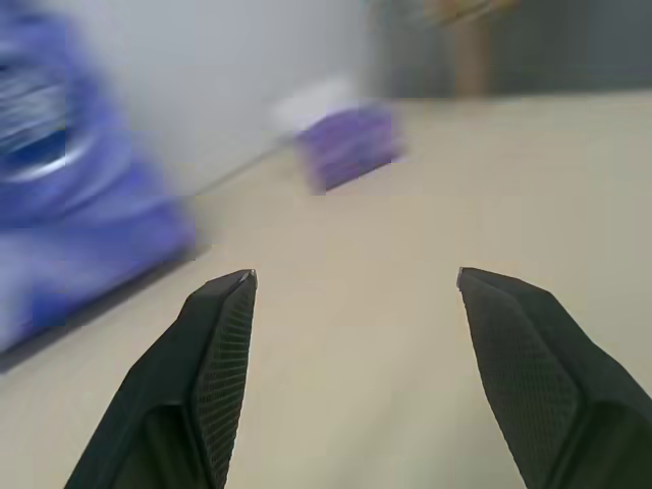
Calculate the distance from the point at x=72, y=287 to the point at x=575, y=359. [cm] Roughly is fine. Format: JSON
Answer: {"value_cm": 39}
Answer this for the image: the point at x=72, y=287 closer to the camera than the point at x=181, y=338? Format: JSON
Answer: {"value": false}
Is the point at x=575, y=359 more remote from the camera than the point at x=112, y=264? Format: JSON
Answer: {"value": false}
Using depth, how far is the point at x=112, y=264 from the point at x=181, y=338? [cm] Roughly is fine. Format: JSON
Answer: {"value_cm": 34}
